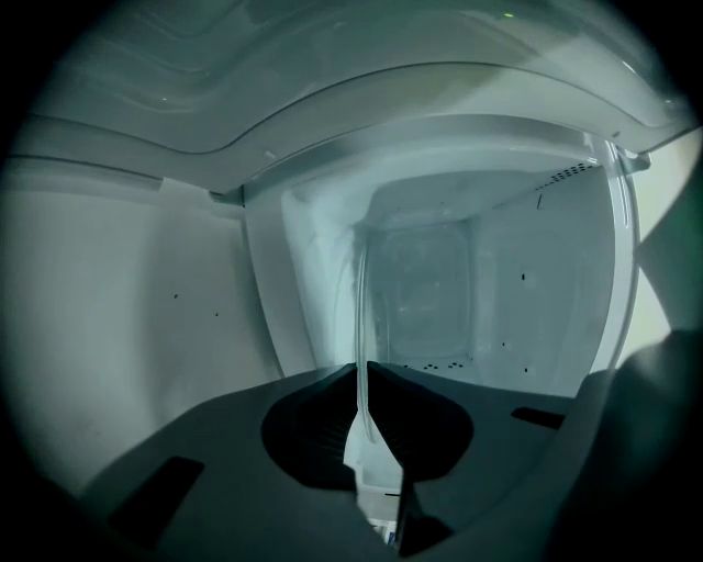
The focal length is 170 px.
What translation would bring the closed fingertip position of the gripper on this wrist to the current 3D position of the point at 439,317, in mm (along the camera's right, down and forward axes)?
(157, 23, 191)

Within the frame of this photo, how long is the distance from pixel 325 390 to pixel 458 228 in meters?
0.308

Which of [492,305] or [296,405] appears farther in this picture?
[492,305]

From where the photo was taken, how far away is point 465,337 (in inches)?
10.98

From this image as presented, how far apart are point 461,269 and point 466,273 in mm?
12

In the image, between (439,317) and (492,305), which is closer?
(492,305)

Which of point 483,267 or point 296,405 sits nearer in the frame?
point 296,405

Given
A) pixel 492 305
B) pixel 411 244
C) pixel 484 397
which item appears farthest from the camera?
pixel 411 244

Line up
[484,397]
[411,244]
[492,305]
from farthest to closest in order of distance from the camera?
[411,244], [492,305], [484,397]

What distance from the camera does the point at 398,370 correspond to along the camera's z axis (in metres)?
0.083

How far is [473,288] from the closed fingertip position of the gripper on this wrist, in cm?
25.7

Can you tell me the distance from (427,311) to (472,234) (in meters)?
0.163

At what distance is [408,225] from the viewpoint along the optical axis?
0.266 metres

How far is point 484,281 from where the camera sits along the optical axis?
9.00 inches

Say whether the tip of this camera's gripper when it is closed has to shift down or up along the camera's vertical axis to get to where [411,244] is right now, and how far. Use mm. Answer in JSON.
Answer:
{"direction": "up", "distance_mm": 118}

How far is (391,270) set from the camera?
12.17 inches

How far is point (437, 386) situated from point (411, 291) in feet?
0.855

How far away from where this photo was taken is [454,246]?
27.4 cm

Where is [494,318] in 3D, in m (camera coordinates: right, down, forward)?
(0.213, 0.061, 0.207)

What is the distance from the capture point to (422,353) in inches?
12.41

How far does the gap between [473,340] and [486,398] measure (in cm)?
28.3

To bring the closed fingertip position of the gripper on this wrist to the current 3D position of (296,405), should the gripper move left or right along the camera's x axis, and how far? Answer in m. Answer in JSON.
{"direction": "left", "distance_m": 0.030}

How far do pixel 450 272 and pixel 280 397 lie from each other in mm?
315

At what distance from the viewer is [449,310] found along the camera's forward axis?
29.3 centimetres

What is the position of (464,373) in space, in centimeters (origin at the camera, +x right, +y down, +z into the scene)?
(20.1, 17.7, 25.2)

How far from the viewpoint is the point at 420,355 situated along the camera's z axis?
0.316 meters

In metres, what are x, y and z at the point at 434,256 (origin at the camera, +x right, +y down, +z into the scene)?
(0.146, -0.042, 0.289)
